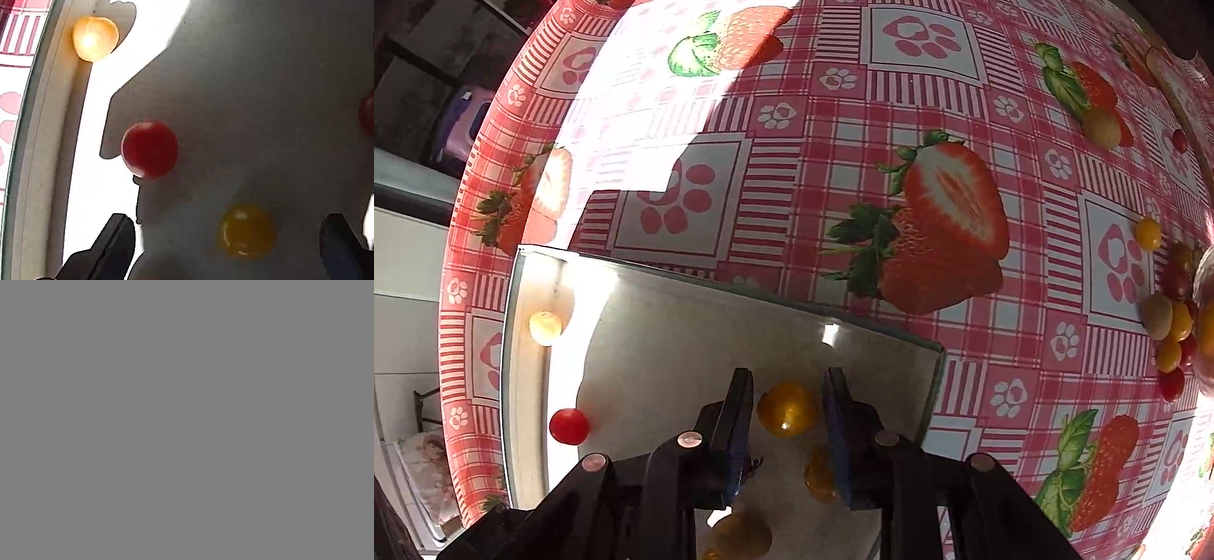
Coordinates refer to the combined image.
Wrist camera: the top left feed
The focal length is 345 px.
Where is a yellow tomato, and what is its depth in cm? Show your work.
Position in the image: (247, 230)
Edges: (217, 231), (276, 231)
Size in the image = 276 - 217 = 59 px
Physical size: about 2.2 cm
Depth = focal length * physical size / size in the image = 345 * 2.2 / 59 = 12.9 cm
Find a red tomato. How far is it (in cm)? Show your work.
Position in the image: (149, 148)
Edges: (120, 150), (179, 150)
Size in the image = 179 - 120 = 59 px
Physical size: about 2.2 cm
Depth = focal length * physical size / size in the image = 345 * 2.2 / 59 = 12.9 cm
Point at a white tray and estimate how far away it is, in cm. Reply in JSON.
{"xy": [39, 140], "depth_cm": 12.1}
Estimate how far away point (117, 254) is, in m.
0.09
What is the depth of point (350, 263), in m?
0.09
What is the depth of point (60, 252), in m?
0.13
